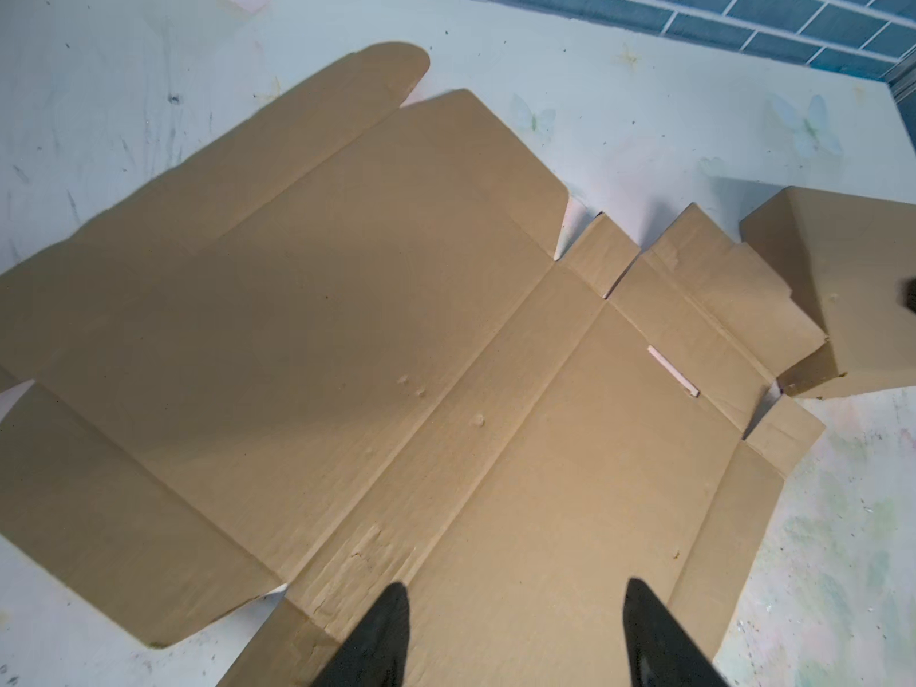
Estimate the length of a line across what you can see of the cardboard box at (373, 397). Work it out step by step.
Actual span ≈ 48.0 cm
Endpoints: (81, 230), (734, 605)
Span in the image = sqrt((734 - 81)^2 + (605 - 230)^2) = 753 px
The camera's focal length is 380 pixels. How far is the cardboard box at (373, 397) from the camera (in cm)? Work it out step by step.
Distance = focal length * actual span / span in the image = 380 * 48.0 / 753 = 24.2 cm
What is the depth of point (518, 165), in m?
0.320
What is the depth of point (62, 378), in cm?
20.0
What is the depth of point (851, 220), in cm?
36.0
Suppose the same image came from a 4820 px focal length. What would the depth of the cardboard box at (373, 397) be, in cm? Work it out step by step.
Distance = focal length * actual span / span in the image = 4820 * 48.0 / 753 = 307.3 cm
